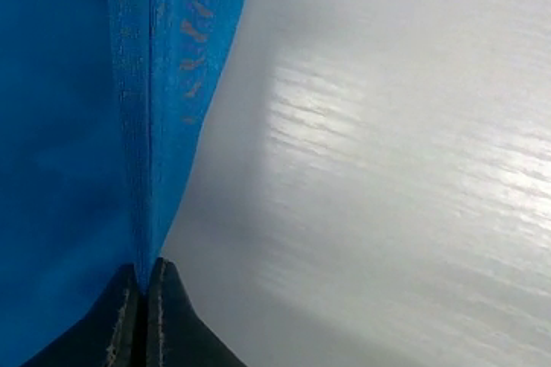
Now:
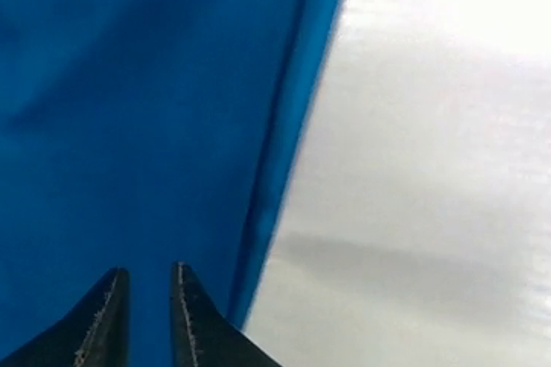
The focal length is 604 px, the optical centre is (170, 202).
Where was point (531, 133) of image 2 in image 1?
out of view
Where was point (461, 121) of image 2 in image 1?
out of view
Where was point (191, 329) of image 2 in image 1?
on the gripper
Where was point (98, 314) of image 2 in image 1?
on the gripper
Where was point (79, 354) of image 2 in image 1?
on the gripper
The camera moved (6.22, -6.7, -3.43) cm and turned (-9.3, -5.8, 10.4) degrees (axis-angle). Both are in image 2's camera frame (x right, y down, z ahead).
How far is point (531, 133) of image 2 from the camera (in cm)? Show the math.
In image 1: out of view, so can't triangulate
Estimated depth: about 15.6 cm
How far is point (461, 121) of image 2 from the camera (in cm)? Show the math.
In image 1: out of view, so can't triangulate
Estimated depth: about 16.2 cm
